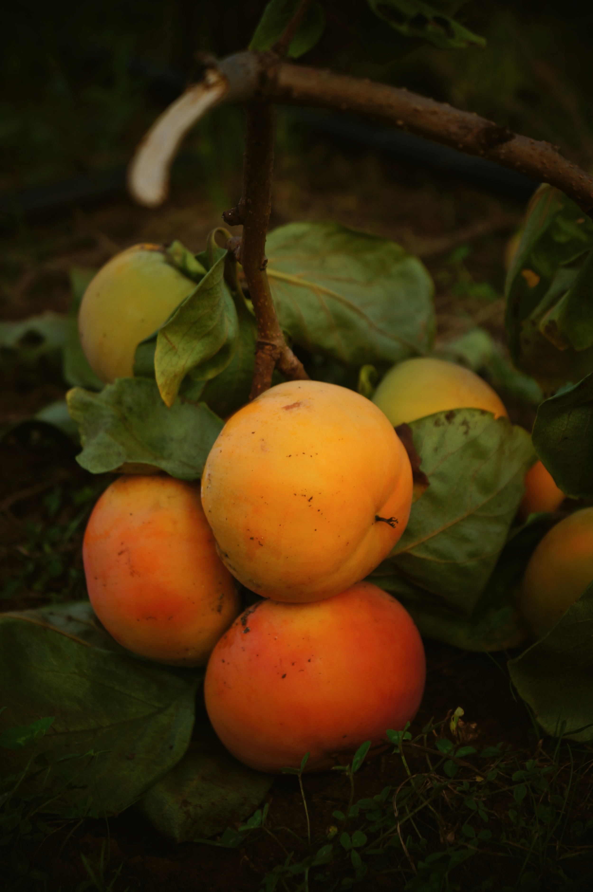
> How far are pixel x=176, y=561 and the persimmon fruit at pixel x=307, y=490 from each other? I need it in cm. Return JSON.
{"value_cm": 7.3}
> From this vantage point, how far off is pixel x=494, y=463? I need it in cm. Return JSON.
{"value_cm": 39.8}
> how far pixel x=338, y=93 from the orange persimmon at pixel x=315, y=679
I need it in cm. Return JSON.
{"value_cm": 22.3}
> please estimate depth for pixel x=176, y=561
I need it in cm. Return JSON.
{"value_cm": 37.2}
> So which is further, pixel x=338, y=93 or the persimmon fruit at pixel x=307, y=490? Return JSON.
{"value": "pixel x=338, y=93"}
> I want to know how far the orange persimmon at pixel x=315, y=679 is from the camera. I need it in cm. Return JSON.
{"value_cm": 34.7}
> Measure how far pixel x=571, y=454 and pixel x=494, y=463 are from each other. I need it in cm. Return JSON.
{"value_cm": 3.7}
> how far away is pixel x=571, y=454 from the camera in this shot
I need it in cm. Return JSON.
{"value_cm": 37.0}
